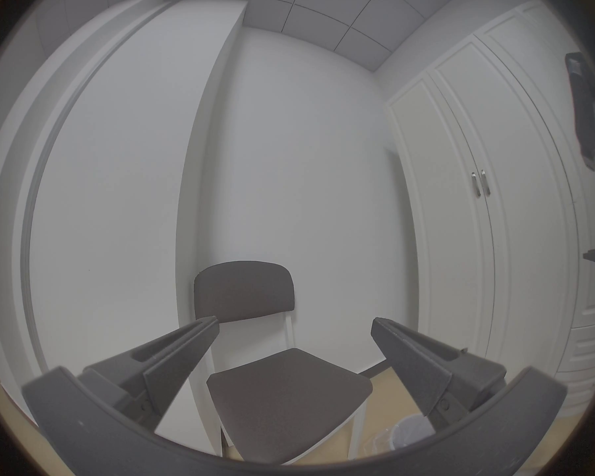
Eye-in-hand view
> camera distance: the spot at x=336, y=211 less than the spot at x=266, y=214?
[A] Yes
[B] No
[B]
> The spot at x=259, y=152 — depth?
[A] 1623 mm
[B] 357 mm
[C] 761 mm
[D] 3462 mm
[C]
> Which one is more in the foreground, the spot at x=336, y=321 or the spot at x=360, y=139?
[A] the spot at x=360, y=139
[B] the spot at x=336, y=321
[B]
